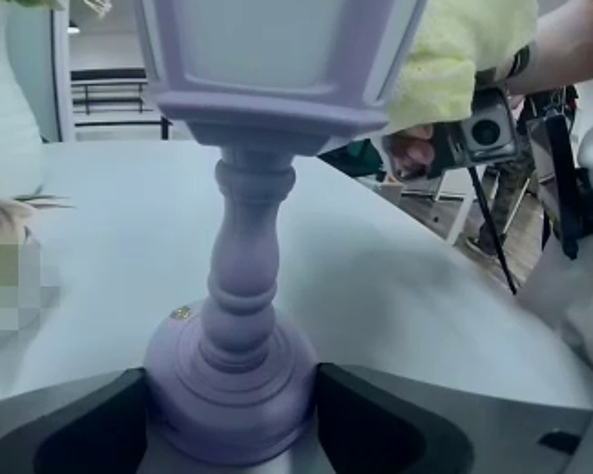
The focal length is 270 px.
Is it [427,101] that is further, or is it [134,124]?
[134,124]

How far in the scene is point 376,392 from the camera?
7.0 cm

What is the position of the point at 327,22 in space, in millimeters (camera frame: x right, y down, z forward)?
(6, -31, 35)

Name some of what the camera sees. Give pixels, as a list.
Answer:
- cloth (453, 57)

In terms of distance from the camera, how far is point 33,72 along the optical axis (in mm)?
1043

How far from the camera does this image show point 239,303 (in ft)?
0.24

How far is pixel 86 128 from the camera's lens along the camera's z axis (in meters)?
1.73

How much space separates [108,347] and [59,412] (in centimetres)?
7.5

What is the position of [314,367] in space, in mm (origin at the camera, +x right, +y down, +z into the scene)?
(9, 55, 112)

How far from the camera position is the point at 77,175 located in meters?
0.27

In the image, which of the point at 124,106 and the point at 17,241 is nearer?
the point at 17,241

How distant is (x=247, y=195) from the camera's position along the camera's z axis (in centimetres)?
5.9

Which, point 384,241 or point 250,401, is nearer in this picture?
point 250,401

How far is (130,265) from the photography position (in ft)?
0.53

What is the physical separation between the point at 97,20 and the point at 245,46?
3519mm

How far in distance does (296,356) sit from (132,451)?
0.234ft

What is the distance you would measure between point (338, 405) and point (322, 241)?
0.17 metres

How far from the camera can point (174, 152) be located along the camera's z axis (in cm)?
42.1
